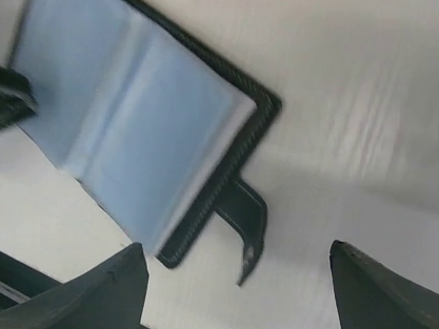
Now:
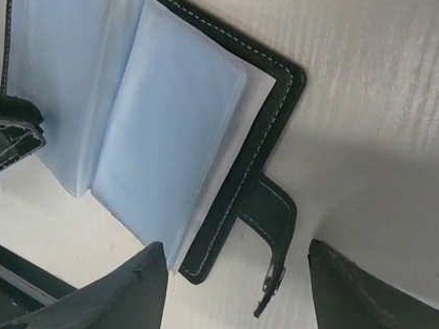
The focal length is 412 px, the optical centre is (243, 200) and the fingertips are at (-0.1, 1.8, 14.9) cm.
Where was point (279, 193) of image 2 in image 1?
[253, 195]
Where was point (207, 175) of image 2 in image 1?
[191, 176]
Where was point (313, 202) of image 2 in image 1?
[280, 205]
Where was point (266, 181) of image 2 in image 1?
[243, 183]
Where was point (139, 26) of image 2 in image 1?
[147, 47]
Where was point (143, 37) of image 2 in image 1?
[150, 56]
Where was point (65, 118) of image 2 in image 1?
[63, 102]
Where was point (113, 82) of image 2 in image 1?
[115, 88]
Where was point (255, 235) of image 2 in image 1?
[229, 229]
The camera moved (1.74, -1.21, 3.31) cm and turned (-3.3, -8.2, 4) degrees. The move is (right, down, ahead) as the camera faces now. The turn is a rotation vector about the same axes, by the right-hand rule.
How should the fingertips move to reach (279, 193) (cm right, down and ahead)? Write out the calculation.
Same point in image 1: (253, 195)
Lens distortion: small
Without the rotation = (253, 195) rotated by (3.3, 8.2, -4) degrees = (311, 168)
Disparity in x = 311 - 279 = 32 px
Pixels from centre = 311 - 243 = 68 px
Depth = (focal length * move right - pixels from centre * move ahead) / disparity = (412 * 1.74 - 68 * 3.31) / 32 = (716.88 - 225.08) / 32 = 491.8 / 32 = 15.4 cm
Right of the camera = (x - centre x) * depth / focal length = (279 - 243) * 15.4 / 412 = 1.3 cm
Down from the camera = (y - centre y) * depth / focal length = (193 - 200) * 15.4 / 412 = -0.3 cm
From the fingertips = (right, down, depth) - fingertips = (1.3, -0.3, 15.4) - (-0.1, 1.8, 14.9) = (1.4, -2.1, 0.5) cm
Between the fingers? no
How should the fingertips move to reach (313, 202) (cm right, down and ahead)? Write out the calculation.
Same point in image 1: (280, 205)
Lens distortion: small
Without the rotation = (280, 205) rotated by (3.3, 8.2, -4) degrees = (340, 176)
Disparity in x = 340 - 313 = 27 px
Pixels from centre = 340 - 243 = 97 px
Depth = (focal length * move right - pixels from centre * move ahead) / disparity = (412 * 1.74 - 97 * 3.31) / 27 = (716.88 - 321.07) / 27 = 395.81 / 27 = 14.7 cm
Right of the camera = (x - centre x) * depth / focal length = (313 - 243) * 14.7 / 412 = 2.5 cm
Down from the camera = (y - centre y) * depth / focal length = (202 - 200) * 14.7 / 412 = 0.1 cm
From the fingertips = (right, down, depth) - fingertips = (2.5, 0.1, 14.7) - (-0.1, 1.8, 14.9) = (2.6, -1.7, -0.2) cm
Between the fingers? maybe
